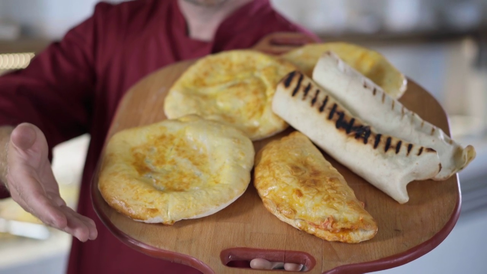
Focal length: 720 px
Prompt: how wide would u say the flatbread seen at <352, 137> is
Response: 0.074 metres

